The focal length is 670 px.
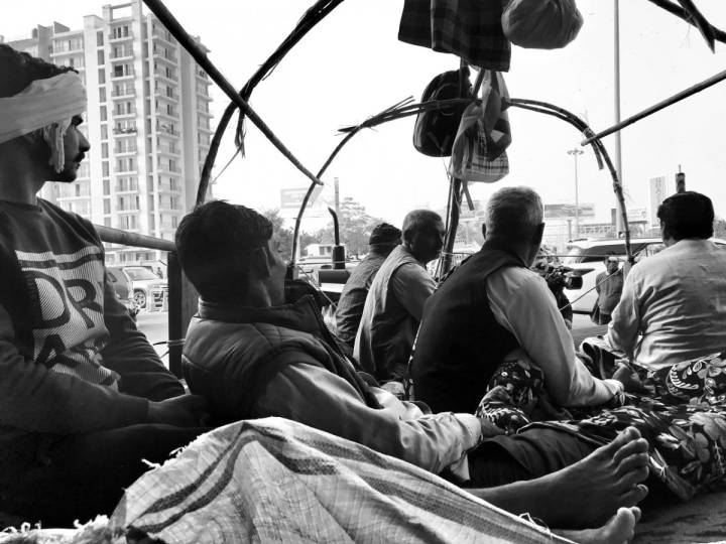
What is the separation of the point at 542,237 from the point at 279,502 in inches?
64.2

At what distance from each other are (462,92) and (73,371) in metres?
2.83

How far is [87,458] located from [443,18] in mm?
1888

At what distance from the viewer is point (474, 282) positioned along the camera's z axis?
7.45 ft

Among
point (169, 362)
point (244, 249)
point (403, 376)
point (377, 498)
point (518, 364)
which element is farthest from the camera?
point (403, 376)

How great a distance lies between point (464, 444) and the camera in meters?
1.65

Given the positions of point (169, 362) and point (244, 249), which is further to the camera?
point (169, 362)

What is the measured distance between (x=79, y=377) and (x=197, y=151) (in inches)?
30.5

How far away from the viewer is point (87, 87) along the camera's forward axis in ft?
4.80

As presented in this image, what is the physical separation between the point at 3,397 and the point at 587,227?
2.95 m

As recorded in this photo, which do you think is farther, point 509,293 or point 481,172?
point 481,172

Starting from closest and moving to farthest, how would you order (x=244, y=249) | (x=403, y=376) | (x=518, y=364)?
(x=244, y=249)
(x=518, y=364)
(x=403, y=376)

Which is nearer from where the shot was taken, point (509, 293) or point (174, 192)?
point (174, 192)

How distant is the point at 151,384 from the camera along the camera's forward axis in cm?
157

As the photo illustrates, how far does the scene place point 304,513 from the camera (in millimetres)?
1083

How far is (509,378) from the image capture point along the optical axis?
2143 millimetres

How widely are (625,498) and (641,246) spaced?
4646mm

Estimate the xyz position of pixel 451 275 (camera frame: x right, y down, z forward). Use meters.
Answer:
(0.33, 0.01, 2.49)

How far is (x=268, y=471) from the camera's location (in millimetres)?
1094

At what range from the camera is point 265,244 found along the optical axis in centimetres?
150

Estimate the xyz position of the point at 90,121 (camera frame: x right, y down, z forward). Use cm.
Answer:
(-60, -33, 147)

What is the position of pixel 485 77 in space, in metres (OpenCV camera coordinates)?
(0.64, -1.01, 3.48)

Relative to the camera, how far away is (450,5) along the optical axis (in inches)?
96.2
